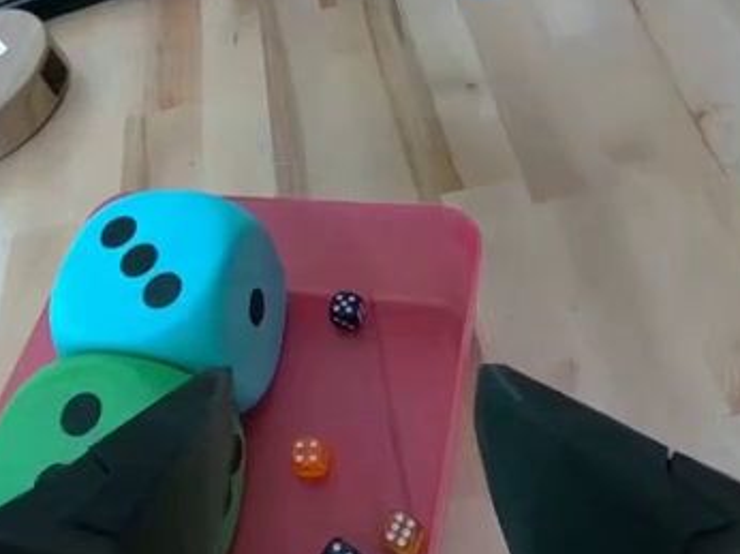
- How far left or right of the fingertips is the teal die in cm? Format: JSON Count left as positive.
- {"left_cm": 6.1}
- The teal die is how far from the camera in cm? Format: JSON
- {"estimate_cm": 27.6}
